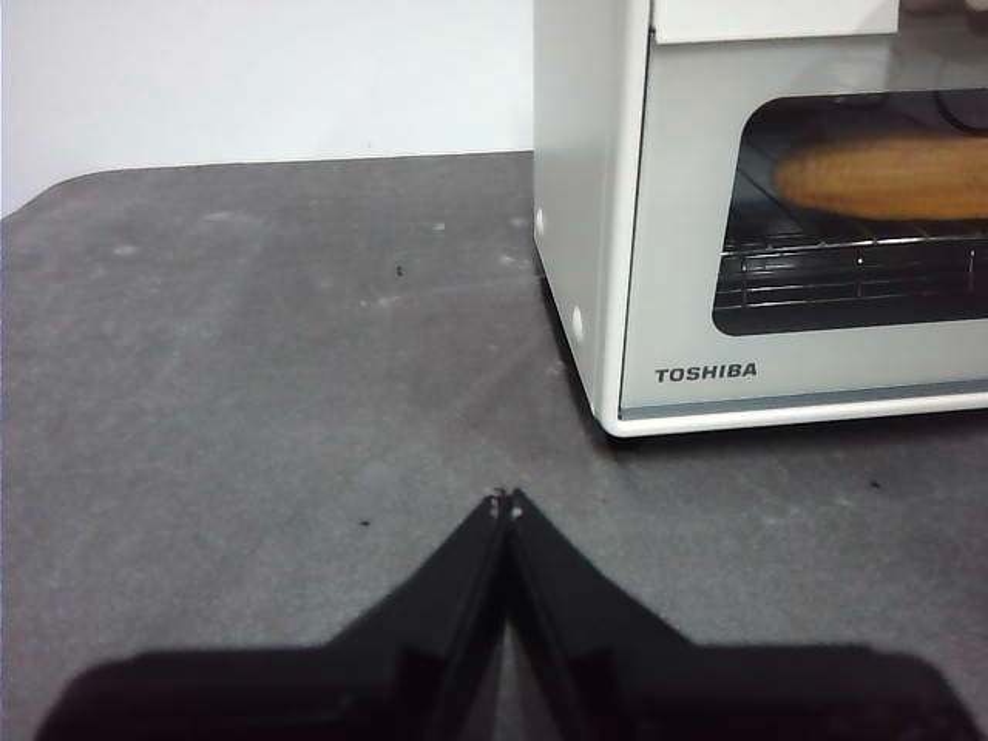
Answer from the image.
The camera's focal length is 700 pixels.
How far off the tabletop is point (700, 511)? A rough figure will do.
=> 0 cm
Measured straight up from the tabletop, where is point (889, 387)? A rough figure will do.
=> 4 cm
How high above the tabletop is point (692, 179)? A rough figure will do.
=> 13 cm
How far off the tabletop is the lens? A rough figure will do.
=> 21 cm
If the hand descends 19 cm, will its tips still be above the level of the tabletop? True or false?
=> False
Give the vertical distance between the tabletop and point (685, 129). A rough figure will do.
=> 15 cm
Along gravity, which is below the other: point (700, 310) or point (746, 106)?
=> Point (700, 310)
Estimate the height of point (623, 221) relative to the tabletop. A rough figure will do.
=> 12 cm
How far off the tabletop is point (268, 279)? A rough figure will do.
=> 0 cm
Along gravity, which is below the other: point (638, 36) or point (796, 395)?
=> Point (796, 395)
